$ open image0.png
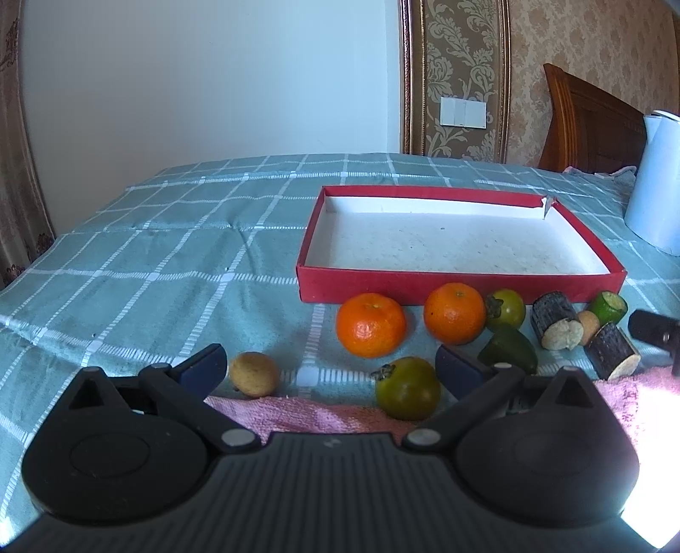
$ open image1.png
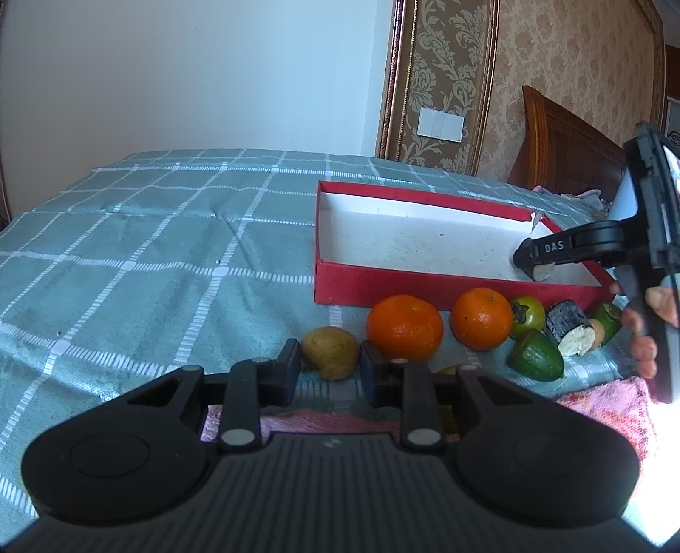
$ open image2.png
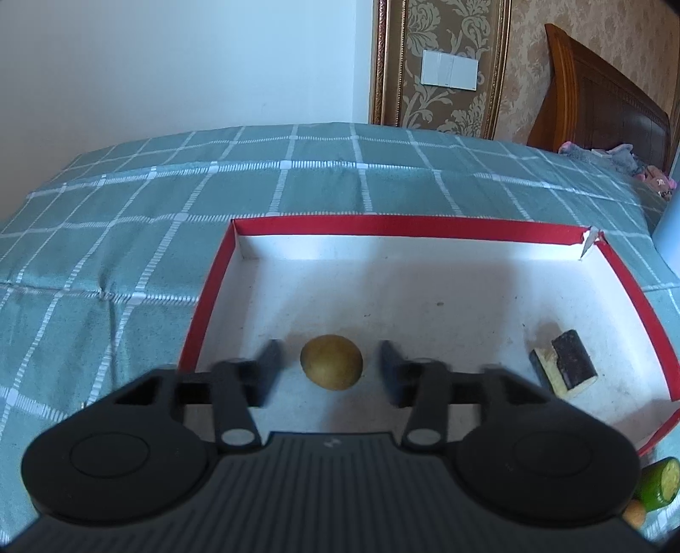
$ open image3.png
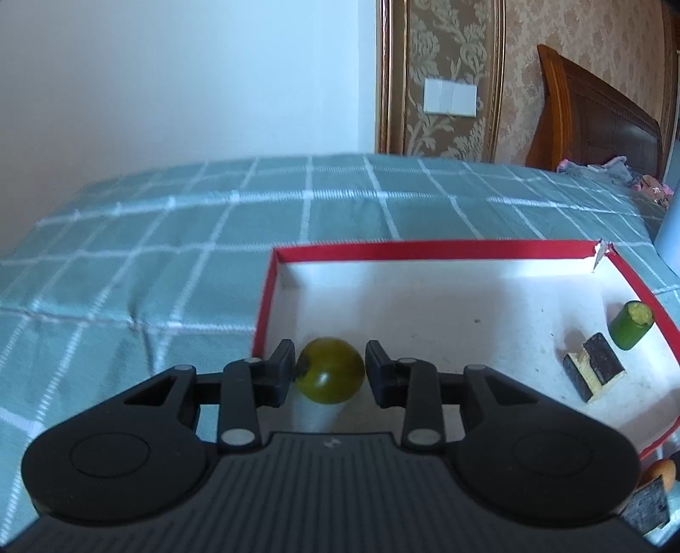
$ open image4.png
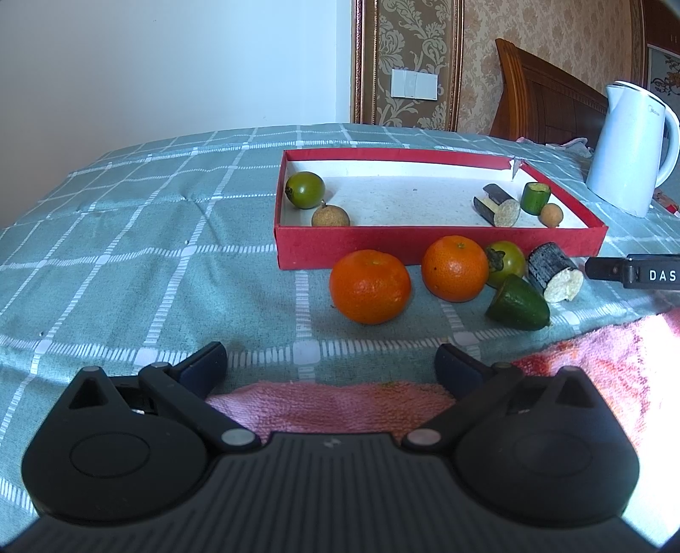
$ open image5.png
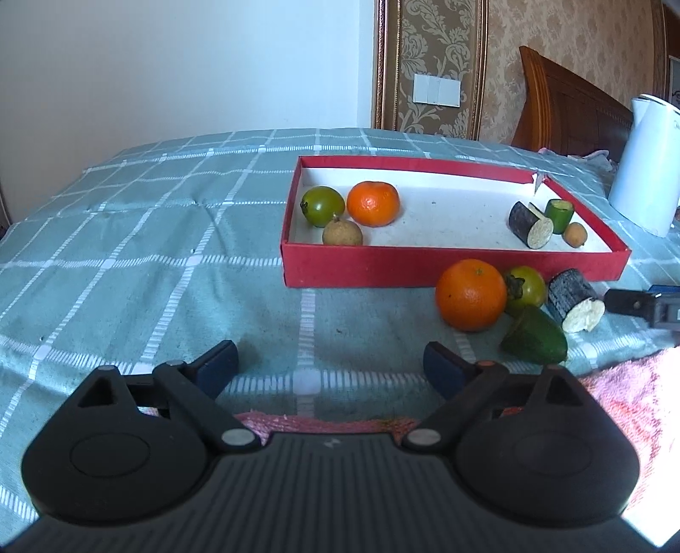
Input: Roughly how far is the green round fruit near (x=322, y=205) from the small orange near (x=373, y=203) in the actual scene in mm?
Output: 41 mm
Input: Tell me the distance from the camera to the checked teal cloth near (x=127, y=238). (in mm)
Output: 256 mm
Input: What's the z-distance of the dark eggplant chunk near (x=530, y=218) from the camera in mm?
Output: 239 mm
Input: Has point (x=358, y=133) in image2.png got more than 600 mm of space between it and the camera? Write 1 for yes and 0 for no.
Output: 0
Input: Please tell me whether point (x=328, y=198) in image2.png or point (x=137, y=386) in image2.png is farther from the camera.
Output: point (x=328, y=198) in image2.png
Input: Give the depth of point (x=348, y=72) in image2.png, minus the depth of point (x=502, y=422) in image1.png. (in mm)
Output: 603 mm
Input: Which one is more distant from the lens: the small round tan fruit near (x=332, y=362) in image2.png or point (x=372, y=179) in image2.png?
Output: point (x=372, y=179) in image2.png
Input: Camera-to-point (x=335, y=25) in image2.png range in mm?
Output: 578 mm
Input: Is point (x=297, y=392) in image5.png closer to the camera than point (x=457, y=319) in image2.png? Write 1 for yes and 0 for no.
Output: 1
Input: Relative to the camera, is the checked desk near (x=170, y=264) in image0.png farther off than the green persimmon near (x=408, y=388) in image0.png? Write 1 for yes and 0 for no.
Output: 1
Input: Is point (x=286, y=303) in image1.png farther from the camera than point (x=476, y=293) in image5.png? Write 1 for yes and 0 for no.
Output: 1
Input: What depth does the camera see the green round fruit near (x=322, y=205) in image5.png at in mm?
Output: 249 mm
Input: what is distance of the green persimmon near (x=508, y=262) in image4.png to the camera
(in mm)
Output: 184 mm
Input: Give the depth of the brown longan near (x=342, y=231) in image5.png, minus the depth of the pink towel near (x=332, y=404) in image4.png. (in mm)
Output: 100 mm
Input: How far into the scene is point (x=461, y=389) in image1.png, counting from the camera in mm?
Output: 84 mm
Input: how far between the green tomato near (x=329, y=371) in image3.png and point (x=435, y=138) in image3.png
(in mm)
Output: 769 mm
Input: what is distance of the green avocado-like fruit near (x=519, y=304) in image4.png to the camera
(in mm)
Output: 159 mm
